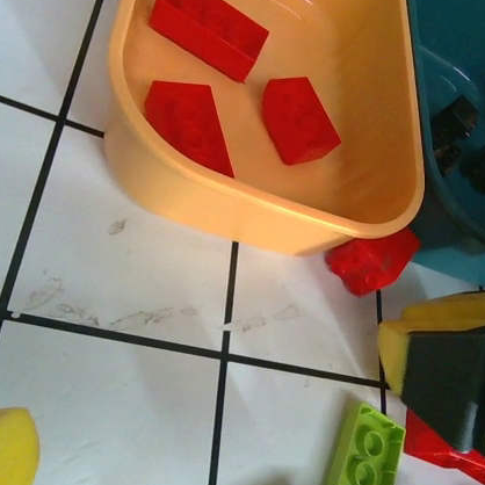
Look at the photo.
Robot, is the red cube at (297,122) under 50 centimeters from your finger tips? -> Yes
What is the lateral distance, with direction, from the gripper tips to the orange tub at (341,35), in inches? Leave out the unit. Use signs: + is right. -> 2.4
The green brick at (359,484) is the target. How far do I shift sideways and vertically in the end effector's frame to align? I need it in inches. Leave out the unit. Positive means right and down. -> (1.9, 4.8)
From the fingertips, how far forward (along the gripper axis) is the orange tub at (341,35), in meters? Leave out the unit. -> 0.310
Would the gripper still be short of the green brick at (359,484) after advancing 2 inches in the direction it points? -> Yes
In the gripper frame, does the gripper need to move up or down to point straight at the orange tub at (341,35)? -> up
